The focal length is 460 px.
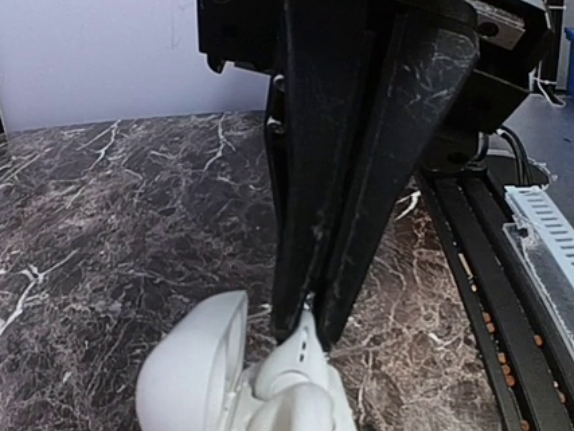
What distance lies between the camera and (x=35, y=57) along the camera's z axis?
2.342ft

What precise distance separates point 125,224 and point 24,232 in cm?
11.2

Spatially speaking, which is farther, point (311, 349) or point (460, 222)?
point (460, 222)

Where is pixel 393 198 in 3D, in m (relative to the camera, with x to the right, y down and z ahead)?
(0.022, -0.004, 0.095)

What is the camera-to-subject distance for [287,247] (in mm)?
95

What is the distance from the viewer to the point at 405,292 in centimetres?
31.2

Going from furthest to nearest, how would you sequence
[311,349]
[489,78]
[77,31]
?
[77,31] > [489,78] > [311,349]

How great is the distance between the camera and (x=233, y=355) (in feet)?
0.303

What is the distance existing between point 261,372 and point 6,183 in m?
0.558

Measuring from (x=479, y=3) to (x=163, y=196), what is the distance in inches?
15.36

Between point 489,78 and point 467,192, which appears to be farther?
point 467,192

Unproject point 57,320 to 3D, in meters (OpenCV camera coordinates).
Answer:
(-0.167, 0.077, 0.301)

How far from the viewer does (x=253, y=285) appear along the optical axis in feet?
1.080

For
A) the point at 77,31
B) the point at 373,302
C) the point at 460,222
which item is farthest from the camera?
the point at 77,31

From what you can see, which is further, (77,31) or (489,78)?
(77,31)

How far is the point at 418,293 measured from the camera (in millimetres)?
309

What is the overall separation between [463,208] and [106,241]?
12.64 inches

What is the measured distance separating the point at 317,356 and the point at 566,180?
0.446 metres

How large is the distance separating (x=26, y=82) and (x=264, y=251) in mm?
658

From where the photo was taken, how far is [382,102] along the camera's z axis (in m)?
0.094

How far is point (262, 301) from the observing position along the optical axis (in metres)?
0.314

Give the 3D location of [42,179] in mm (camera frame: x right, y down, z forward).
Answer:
(-303, -44, 516)

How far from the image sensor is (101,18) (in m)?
0.674
